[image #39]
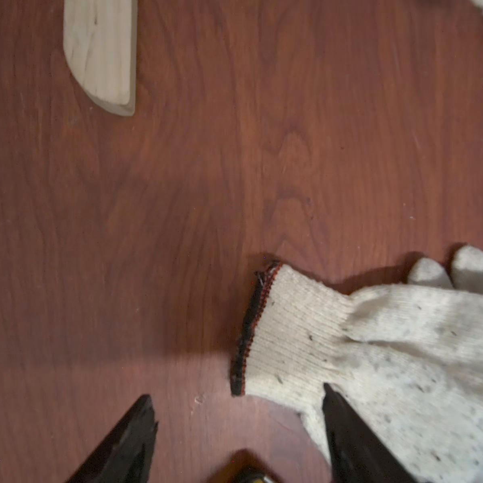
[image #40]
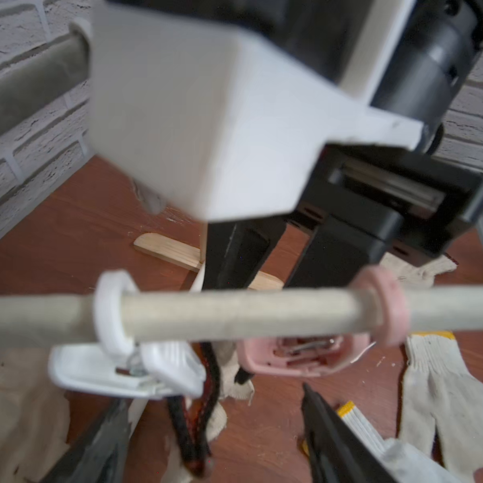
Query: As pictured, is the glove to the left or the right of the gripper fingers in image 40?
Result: right
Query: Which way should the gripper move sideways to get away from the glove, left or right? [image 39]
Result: left
